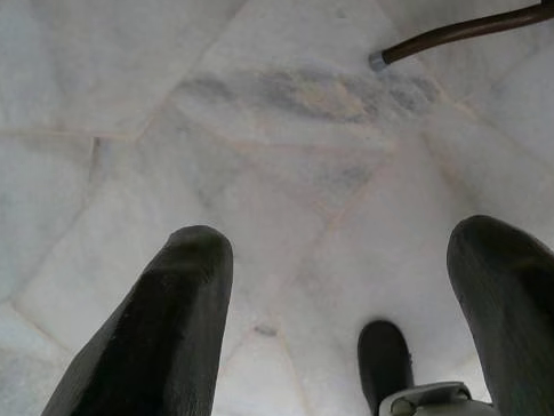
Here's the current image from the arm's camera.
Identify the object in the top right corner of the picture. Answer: It is a curved, brown, tube-like object with a grey tip.
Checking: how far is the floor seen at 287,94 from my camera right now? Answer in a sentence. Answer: Its depth is about 69.8cm.
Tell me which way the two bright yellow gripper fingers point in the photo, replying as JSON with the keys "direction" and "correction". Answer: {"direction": "up", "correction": "The gripper fingers are black or very dark, not bright yellow."}
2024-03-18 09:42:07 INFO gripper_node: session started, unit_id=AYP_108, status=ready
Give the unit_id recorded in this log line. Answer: AYP_108
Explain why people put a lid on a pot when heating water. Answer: A lid keeps heat and steam in, so the water boils faster and uses less energy.
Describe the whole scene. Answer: The photo looks down at a pale, stone-like floor with irregular pieces and grey and tan veining. Two dark gripper fingers reach in from the bottom, with a smaller dark rounded object and a grey metallic part near the lower right. A curved brown tube-like object with a grey tip comes in from the upper right.
